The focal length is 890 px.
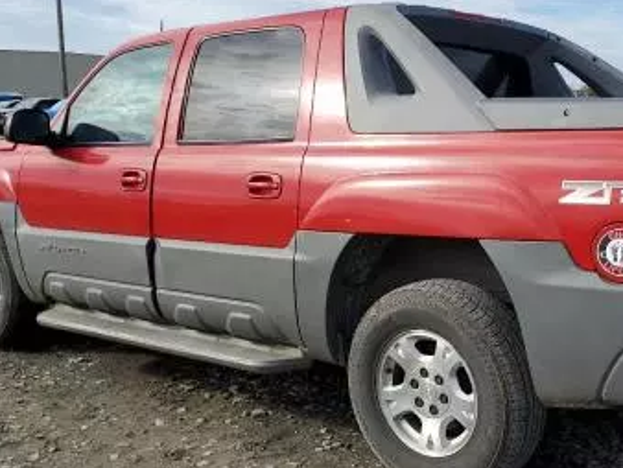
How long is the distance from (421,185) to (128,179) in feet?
5.61

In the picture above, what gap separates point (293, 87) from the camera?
12.3 feet

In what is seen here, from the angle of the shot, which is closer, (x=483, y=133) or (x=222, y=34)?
(x=483, y=133)

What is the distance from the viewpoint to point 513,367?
9.69 ft

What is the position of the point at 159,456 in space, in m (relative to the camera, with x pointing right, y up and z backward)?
(-0.62, -0.92, -3.77)

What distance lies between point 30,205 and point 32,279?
403 millimetres

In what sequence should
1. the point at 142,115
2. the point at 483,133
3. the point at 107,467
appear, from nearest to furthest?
the point at 483,133
the point at 107,467
the point at 142,115

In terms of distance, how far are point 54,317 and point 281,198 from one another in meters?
1.81

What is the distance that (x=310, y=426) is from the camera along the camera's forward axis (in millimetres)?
4027

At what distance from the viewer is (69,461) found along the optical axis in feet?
12.3

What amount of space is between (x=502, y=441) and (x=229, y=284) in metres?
1.42

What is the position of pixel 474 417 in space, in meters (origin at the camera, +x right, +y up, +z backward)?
(0.57, -0.65, -3.08)

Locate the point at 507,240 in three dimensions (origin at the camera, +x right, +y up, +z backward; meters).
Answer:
(0.65, -0.02, -2.91)

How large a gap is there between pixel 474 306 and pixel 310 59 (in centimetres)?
131

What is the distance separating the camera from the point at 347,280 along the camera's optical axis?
3572mm

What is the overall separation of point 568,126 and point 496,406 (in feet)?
3.19

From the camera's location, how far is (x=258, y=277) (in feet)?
12.2

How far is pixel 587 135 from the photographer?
9.04 ft

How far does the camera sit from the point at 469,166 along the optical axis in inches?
119

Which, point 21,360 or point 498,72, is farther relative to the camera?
point 21,360

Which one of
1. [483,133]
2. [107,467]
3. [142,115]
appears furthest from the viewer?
[142,115]

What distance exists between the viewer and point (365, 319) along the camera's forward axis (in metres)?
3.36
